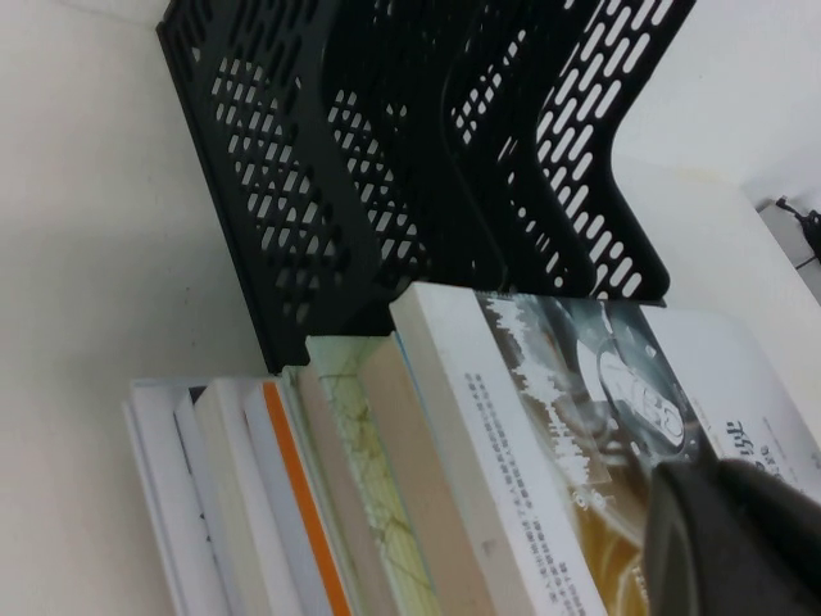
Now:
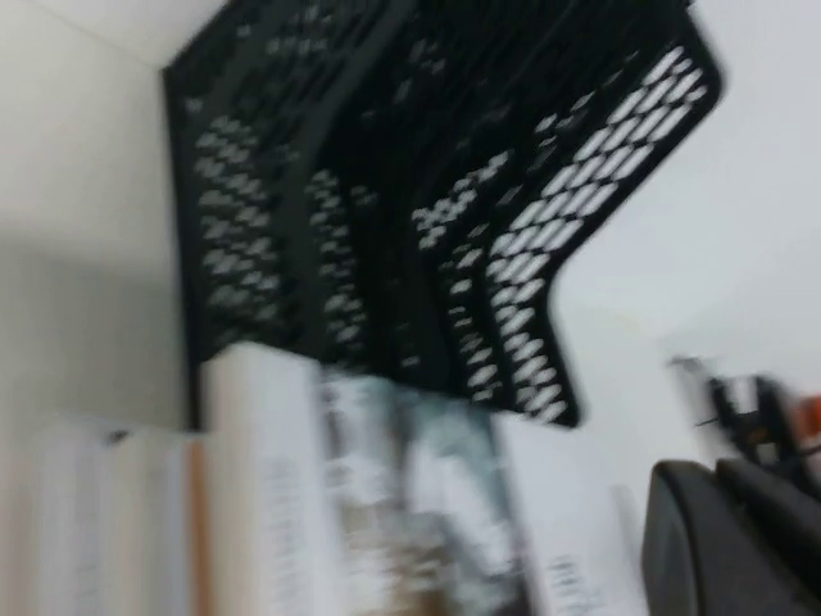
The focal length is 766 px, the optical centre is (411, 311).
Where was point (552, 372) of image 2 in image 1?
[620, 247]
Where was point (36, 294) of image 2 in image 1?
[88, 277]
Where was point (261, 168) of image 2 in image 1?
[271, 103]
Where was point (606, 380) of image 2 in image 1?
[687, 243]
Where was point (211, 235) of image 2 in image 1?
[244, 181]
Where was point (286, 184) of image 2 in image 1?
[299, 112]
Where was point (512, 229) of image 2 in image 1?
[552, 106]
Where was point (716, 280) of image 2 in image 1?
[789, 111]
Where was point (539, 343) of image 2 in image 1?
[600, 219]
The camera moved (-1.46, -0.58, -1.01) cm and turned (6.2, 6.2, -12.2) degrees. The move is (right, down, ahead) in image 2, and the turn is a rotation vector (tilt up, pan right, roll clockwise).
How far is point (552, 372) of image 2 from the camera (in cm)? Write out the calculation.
Match in image 1: (620, 247)
Lens distortion: small
With the camera's turn undone = (620, 247) rotated by (-6.2, -6.2, 12.2) degrees = (533, 366)
Disparity in x = 533 − 552 = -19 px
Pixels from centre = 533 − 411 = 122 px
Depth = (focal length × move right − pixels from centre × move ahead) / disparity = (766 × (-1.46) − 122 × (-1.01)) / (-19) = (-1118.36 − (-123.22)) / (-19) = -995.14 / (-19) = 52.4 cm
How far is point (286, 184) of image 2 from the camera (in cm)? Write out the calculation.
Match in image 1: (299, 112)
Lens distortion: small
With the camera's turn undone = (299, 112) rotated by (-6.2, -6.2, 12.2) degrees = (253, 167)
Disparity in x = 253 − 286 = -33 px
Pixels from centre = 253 − 411 = -158 px
Depth = (focal length × move right − pixels from centre × move ahead) / disparity = (766 × (-1.46) − (-158) × (-1.01)) / (-33) = (-1118.36 − 159.58) / (-33) = -1277.94 / (-33) = 38.7 cm
